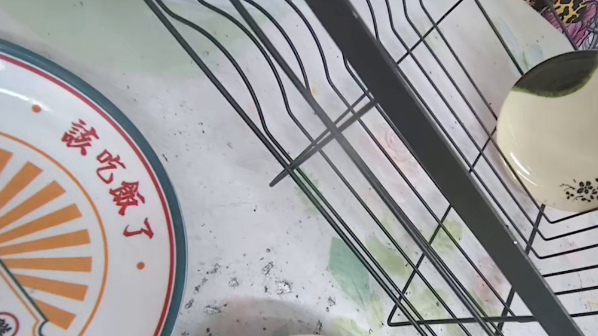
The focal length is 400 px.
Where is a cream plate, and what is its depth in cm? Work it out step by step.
Position in the image: (571, 131)
Edge pixels: (578, 213), (588, 50)
Apparent size = sqrt((588 - 578)**2 + (213 - 50)**2) = 163 px
Actual size ~ 14.9 cm
Distance = focal length * actual size / apparent size = 400 * 14.9 / 163 = 36.6 cm
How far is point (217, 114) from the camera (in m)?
0.27
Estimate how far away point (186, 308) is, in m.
0.23
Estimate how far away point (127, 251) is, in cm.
19.2
